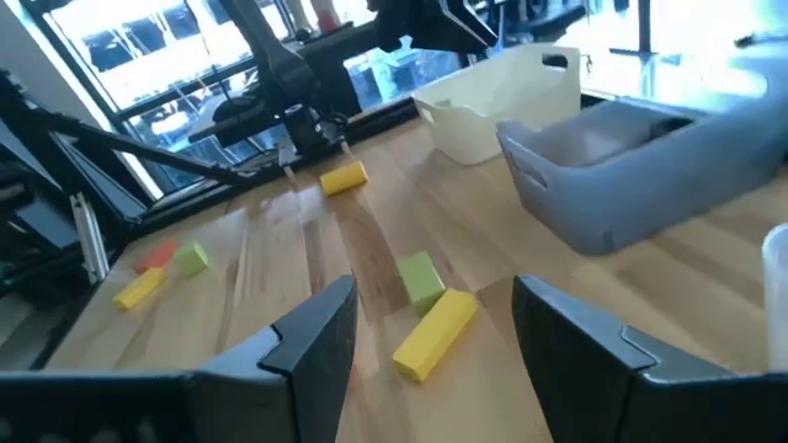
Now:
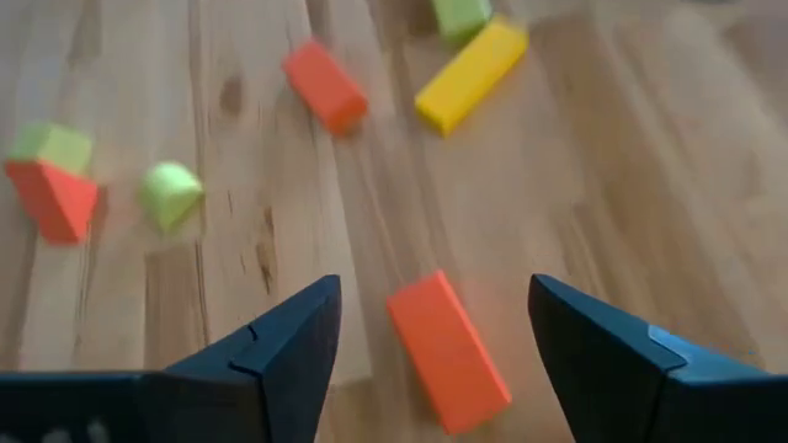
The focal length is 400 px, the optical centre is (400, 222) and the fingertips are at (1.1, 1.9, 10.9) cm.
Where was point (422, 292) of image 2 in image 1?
out of view
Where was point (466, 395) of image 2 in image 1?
out of view
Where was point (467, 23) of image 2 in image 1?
[430, 295]
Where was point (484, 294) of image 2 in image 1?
out of view
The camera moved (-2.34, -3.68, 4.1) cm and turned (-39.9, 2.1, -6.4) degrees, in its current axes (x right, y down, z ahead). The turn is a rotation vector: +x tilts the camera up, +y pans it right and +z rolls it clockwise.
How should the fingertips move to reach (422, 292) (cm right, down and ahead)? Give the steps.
Match in image 1: out of view, so can't triangulate
Estimated depth ~ 17.5 cm
Right of the camera = (x - centre x) * depth / focal length = (422 - 400) * 17.5 / 400 = 1.0 cm
Down from the camera = (y - centre y) * depth / focal length = (292 - 222) * 17.5 / 400 = 3.1 cm
Offset = (right, down, depth) - fingertips = (1.0, 3.1, 17.5) - (1.1, 1.9, 10.9) = (-0.1, 1.2, 6.6) cm
Would the fingertips close on that exact spot? no
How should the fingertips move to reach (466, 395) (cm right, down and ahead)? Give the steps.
Match in image 1: out of view, so can't triangulate
Estimated depth ~ 15.8 cm
Right of the camera = (x - centre x) * depth / focal length = (466 - 400) * 15.8 / 400 = 2.6 cm
Down from the camera = (y - centre y) * depth / focal length = (395 - 222) * 15.8 / 400 = 6.8 cm
Offset = (right, down, depth) - fingertips = (2.6, 6.8, 15.8) - (1.1, 1.9, 10.9) = (1.5, 4.9, 4.9) cm
Would the fingertips close on that exact spot? no
